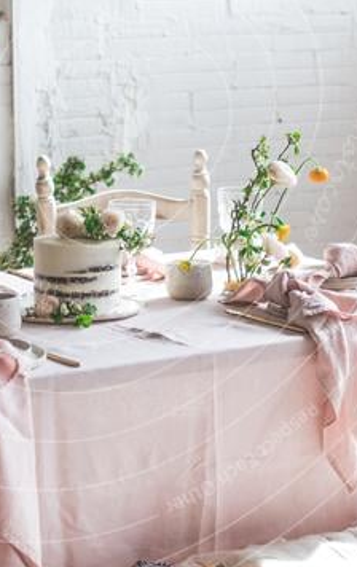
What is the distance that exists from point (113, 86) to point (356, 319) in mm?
1976

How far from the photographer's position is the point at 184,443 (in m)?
2.79

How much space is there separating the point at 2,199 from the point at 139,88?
54 centimetres

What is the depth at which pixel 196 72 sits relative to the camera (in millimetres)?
4864

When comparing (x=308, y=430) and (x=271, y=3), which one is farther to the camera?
(x=271, y=3)

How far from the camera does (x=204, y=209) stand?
3.62 metres

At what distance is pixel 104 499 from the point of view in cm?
271

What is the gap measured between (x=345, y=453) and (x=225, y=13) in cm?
226

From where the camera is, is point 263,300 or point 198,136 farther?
point 198,136

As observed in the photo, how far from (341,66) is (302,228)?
20.9 inches

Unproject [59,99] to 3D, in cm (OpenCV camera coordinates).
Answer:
(-34, -52, 463)

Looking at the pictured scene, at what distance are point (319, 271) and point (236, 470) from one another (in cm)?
57

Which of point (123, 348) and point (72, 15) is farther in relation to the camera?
point (72, 15)

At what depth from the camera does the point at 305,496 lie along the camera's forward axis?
292cm

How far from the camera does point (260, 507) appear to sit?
2.87 meters

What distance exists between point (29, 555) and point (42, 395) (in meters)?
0.25

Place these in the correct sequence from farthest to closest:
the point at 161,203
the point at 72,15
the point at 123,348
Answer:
the point at 72,15 > the point at 161,203 > the point at 123,348

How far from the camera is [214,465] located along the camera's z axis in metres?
2.82

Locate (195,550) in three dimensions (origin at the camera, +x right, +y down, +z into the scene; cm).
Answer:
(3, 45, 283)

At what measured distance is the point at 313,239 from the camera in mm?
5130

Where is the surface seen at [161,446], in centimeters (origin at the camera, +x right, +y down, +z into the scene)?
(-3, 27, 276)

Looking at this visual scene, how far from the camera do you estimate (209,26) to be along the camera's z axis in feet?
15.9

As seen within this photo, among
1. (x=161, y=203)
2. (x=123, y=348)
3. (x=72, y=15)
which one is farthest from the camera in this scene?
(x=72, y=15)
